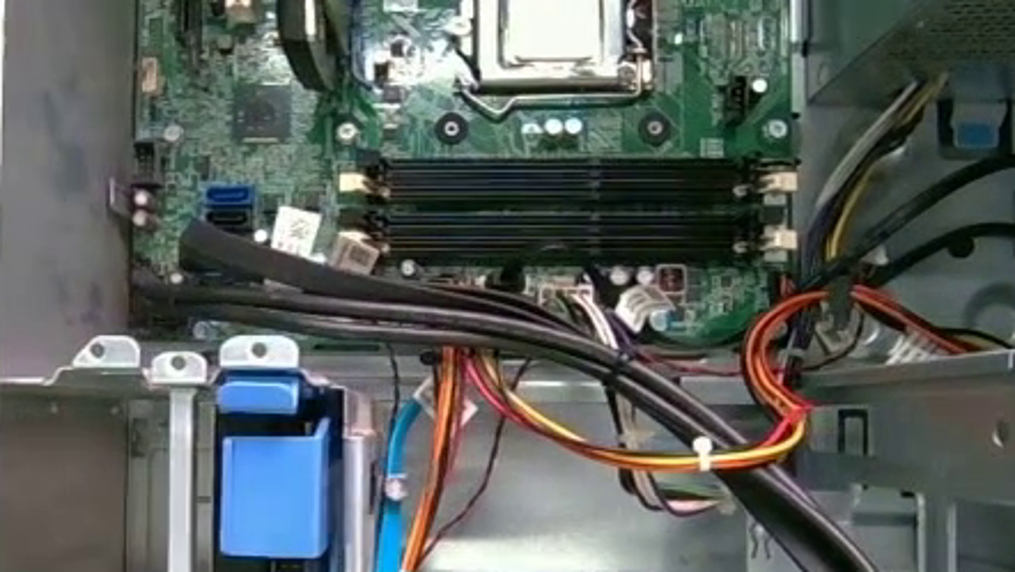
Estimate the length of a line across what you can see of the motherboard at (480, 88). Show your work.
True span ~ 24.5 cm
Edge pixels: (136, 88), (791, 88)
Span in pixels = 791 - 136 = 655 px
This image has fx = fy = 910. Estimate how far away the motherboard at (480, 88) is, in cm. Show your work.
Depth = focal length * true span / span in pixels = 910 * 24.5 / 655 = 34.0 cm
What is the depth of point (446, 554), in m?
0.352
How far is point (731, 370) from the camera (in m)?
0.306
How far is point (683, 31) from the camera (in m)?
0.337
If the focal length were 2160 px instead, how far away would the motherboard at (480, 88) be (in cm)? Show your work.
Depth = focal length * true span / span in pixels = 2160 * 24.5 / 655 = 80.8 cm
